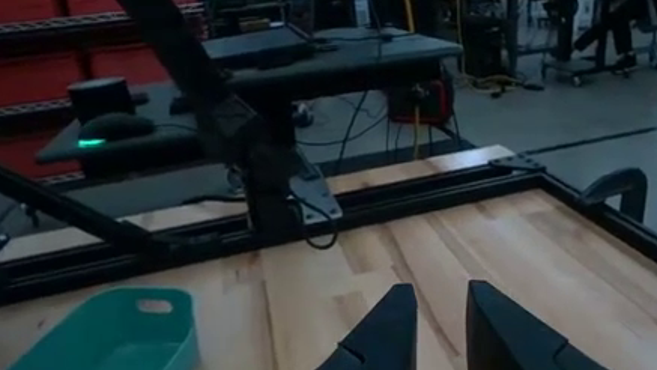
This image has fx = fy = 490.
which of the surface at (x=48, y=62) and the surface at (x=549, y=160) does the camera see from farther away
the surface at (x=549, y=160)
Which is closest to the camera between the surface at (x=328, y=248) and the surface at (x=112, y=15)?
the surface at (x=328, y=248)
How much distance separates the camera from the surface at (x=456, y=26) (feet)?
roughly 15.8 ft
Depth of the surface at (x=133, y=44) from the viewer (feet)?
roughly 7.7 ft
